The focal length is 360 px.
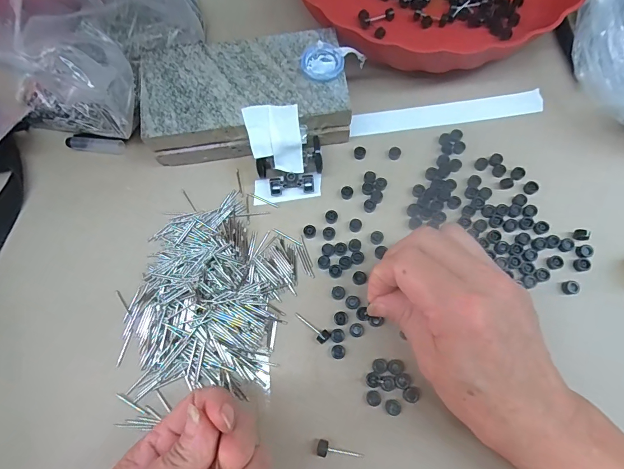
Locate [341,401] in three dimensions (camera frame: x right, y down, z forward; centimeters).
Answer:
(1.9, 10.6, 22.7)

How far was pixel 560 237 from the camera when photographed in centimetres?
25.3

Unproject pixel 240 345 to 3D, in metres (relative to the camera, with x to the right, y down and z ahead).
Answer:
(-0.047, 0.073, 0.237)

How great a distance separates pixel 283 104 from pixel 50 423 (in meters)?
0.28

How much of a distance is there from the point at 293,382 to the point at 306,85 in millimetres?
205

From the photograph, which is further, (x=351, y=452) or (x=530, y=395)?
(x=351, y=452)

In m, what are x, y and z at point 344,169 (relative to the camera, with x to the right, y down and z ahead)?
(0.025, -0.050, 0.276)

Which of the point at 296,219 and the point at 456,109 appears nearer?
the point at 296,219

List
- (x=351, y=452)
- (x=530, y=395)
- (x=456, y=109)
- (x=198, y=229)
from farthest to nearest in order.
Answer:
(x=456, y=109) → (x=198, y=229) → (x=351, y=452) → (x=530, y=395)

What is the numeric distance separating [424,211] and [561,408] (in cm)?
14.0

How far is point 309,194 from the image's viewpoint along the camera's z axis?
10.64 inches

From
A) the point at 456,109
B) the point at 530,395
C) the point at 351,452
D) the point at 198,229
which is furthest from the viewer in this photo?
the point at 456,109

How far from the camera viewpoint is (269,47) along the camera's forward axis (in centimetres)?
27.0

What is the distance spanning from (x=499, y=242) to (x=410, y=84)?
149mm

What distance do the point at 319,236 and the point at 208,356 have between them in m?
0.11

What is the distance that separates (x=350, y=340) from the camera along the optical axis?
238mm

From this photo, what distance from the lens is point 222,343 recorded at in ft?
0.77

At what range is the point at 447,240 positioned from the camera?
0.20 meters

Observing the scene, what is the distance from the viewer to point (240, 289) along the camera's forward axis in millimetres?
245

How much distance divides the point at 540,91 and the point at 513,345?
0.748ft

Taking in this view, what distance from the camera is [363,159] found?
10.98 inches

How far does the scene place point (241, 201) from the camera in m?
0.27

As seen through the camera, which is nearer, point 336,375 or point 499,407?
point 499,407
